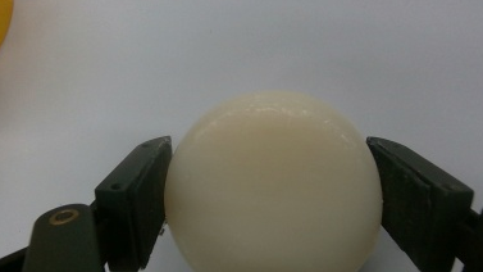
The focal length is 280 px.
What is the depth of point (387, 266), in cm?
10.8
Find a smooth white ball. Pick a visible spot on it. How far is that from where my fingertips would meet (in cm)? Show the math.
Where the fingertips would meet: at (267, 161), depth ≈ 11.2 cm
Smooth white ball: at (273, 193), depth ≈ 8.0 cm
Forward = object depth - fingertip depth = 8.0 - 11.2 = -3.2 cm
Right of the fingertips ≈ -0.1 cm
Down from the fingertips ≈ 0.7 cm
Distance = √(forward² + right² + down²) = √((-3.2)² + (-0.1)² + 0.7²) = 3.3 cm
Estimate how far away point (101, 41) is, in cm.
12.8
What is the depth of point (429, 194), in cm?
6.7
